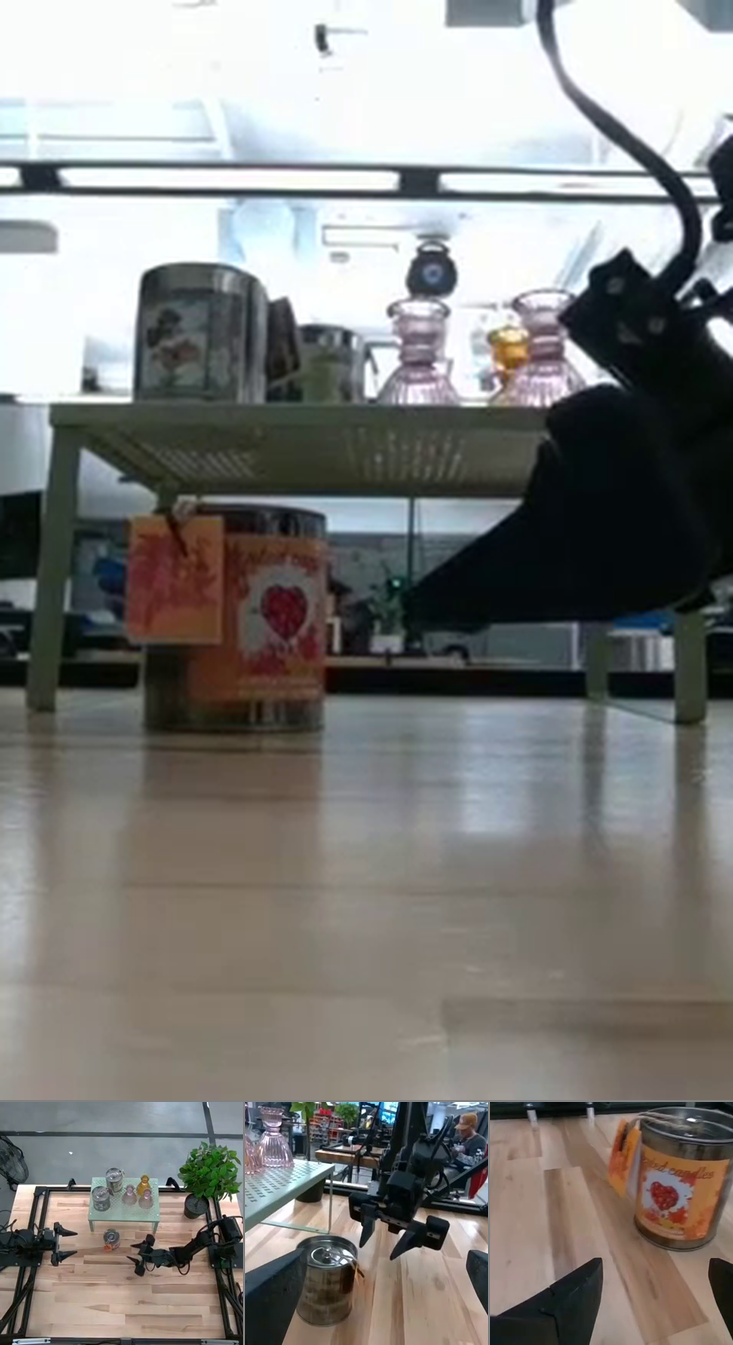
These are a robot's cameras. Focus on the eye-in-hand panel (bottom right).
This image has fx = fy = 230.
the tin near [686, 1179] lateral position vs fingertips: right by 1.9 centimetres
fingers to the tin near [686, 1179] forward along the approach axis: 4.8 centimetres
